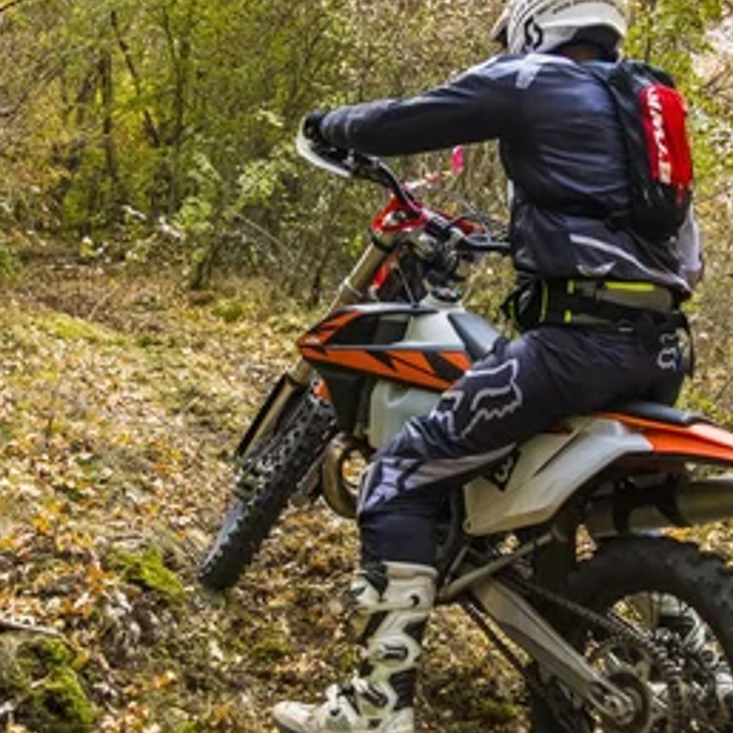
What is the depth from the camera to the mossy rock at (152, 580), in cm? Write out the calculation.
Edges: (114, 551), (185, 594)
Actual size parallel to the image plane ≈ 27.8 cm
Size in pixels = √((185 - 114)² + (594 - 551)²) = 83 px
Focal length ≈ 1370 px
Distance from the camera = focal length × actual size / size in pixels = 1370 × 27.8 / 83 = 458.9 cm
